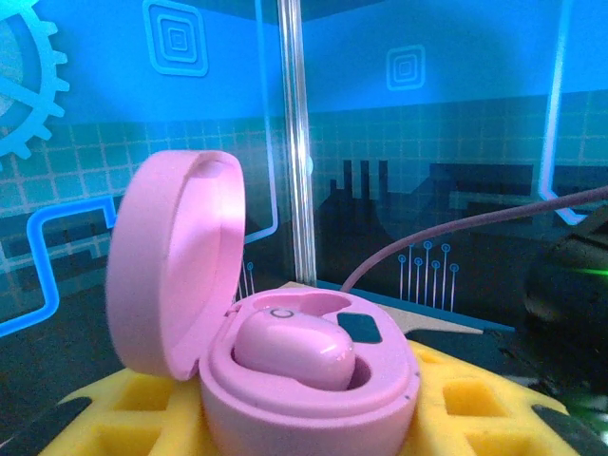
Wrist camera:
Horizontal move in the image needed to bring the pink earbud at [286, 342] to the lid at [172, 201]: left.
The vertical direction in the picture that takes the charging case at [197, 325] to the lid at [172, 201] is up.
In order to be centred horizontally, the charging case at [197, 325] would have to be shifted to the right.
